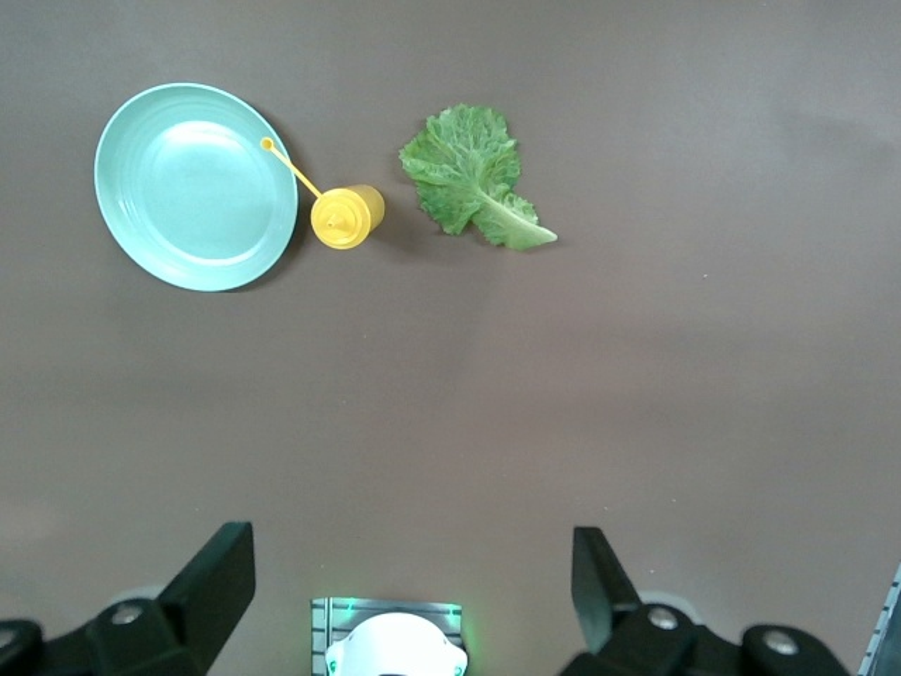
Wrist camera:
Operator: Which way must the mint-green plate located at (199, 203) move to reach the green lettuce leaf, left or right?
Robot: right
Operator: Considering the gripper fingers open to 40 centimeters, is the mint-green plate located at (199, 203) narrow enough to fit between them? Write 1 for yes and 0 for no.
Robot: 1
